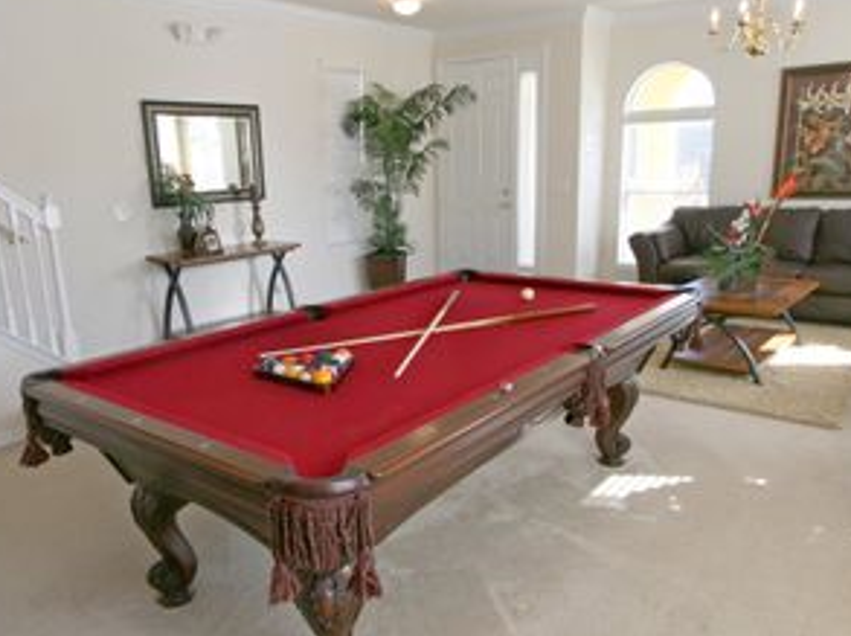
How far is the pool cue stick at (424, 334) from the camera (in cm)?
258.2
